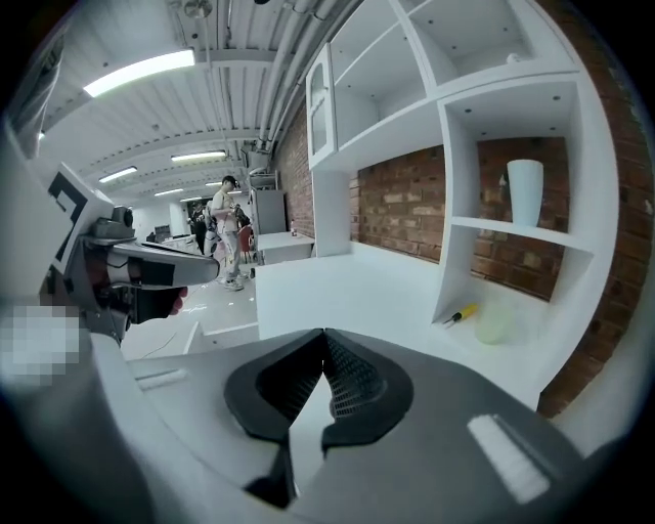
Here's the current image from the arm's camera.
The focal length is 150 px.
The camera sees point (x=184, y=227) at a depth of 384.0 cm.
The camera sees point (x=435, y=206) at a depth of 53.0 cm.
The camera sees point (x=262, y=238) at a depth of 196.6 cm.
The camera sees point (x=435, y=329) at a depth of 29.8 cm.
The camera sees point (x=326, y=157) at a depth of 60.8 cm.
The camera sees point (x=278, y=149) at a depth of 292.7 cm.
